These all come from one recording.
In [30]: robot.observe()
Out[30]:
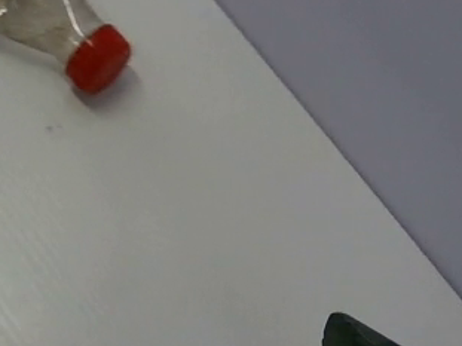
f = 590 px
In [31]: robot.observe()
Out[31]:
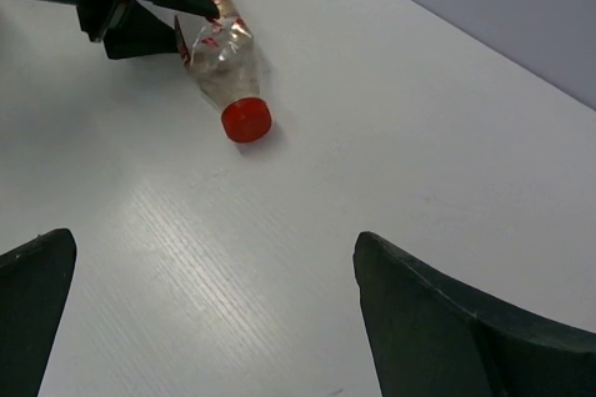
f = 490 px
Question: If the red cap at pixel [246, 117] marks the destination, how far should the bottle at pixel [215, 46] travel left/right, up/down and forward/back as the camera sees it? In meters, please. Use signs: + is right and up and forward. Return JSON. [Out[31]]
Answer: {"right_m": 0.026, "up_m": -0.066, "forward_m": -0.027}

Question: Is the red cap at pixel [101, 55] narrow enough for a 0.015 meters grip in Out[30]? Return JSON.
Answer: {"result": false}

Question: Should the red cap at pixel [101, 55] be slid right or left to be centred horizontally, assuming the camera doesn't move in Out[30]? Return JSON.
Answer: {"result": "right"}

